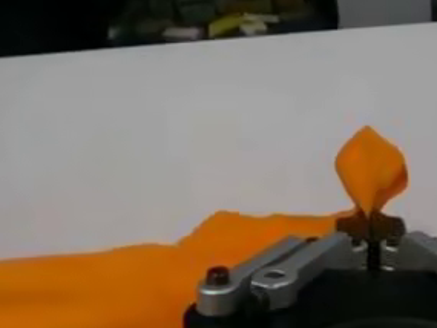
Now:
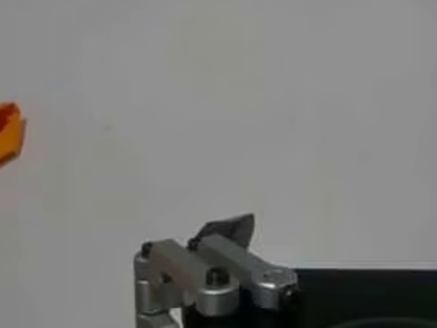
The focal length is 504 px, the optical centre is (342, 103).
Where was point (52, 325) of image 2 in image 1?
out of view
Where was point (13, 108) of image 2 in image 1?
out of view
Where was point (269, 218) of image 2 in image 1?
out of view
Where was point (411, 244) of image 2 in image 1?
out of view
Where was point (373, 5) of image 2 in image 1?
out of view
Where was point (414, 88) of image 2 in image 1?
out of view
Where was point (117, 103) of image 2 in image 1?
out of view
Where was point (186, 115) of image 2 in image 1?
out of view
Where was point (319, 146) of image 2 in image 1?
out of view
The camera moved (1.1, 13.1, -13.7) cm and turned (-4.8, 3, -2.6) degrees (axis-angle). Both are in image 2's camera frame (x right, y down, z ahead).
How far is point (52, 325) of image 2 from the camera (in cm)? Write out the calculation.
Same point in image 1: out of view, so can't triangulate
Depth ≈ 25.1 cm
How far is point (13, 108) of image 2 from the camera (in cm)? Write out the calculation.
Same point in image 1: out of view, so can't triangulate
Depth ≈ 36.1 cm
